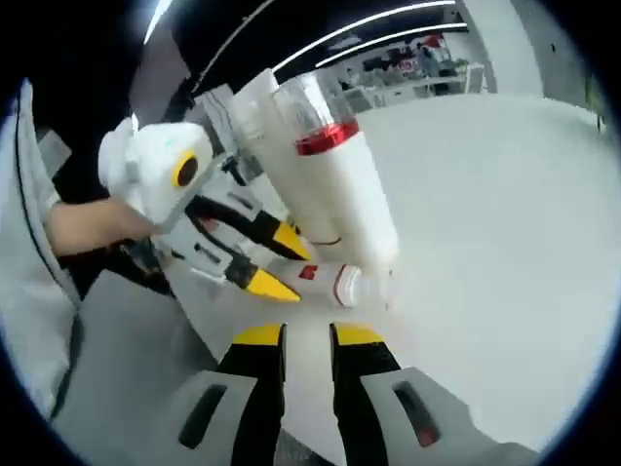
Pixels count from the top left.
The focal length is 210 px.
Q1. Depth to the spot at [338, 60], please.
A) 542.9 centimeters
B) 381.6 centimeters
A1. B) 381.6 centimeters

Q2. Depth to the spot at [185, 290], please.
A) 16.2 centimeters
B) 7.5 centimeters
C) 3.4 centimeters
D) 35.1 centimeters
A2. D) 35.1 centimeters

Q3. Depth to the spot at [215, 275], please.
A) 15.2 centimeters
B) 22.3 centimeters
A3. A) 15.2 centimeters

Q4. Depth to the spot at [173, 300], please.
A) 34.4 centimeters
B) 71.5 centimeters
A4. A) 34.4 centimeters

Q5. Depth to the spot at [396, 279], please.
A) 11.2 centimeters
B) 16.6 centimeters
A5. B) 16.6 centimeters

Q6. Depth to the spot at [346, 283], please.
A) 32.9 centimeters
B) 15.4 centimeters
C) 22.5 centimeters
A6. B) 15.4 centimeters

